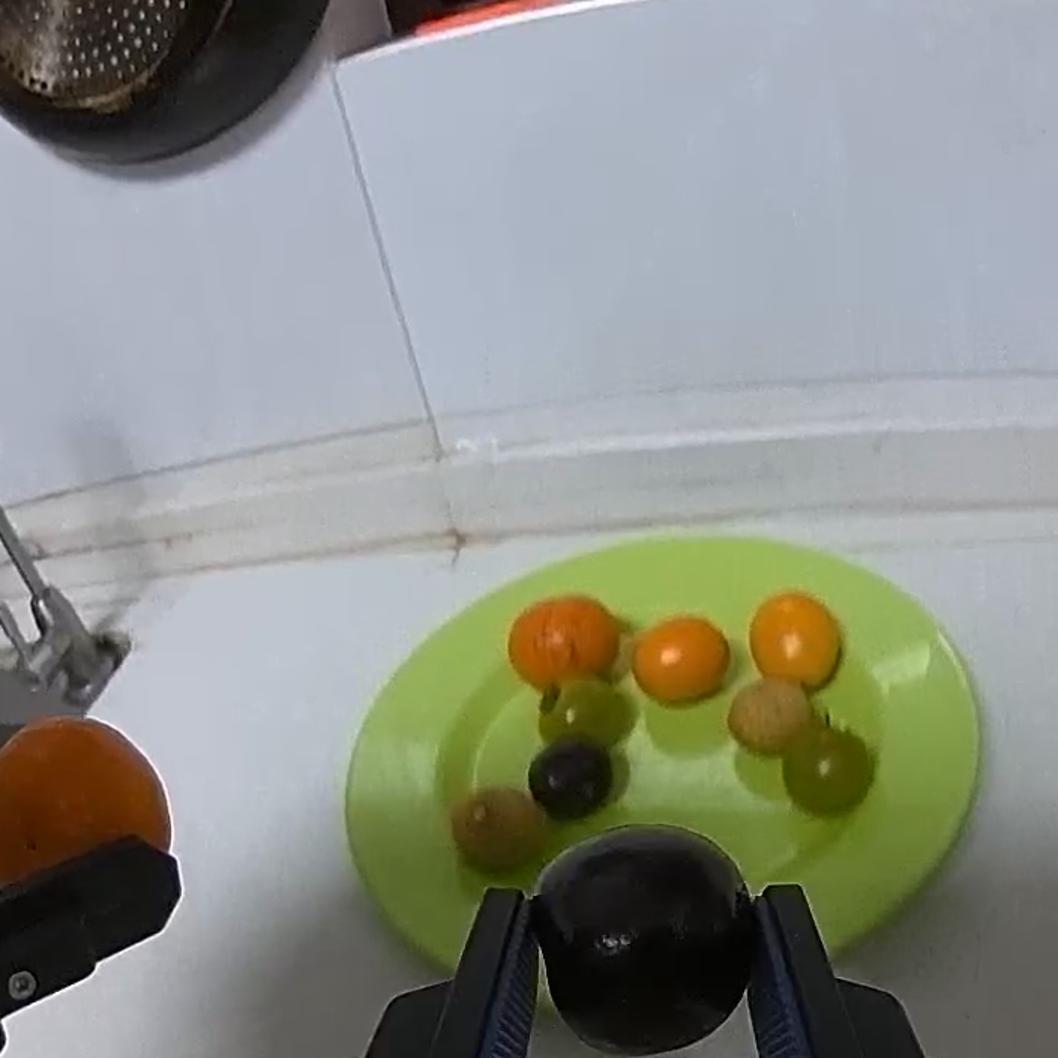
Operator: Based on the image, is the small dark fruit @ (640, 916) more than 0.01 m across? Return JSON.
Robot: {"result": true}
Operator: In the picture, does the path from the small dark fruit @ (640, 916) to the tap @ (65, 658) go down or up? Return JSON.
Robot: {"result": "up"}
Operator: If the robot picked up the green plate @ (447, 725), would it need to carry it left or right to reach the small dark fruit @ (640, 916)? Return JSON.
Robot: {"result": "right"}
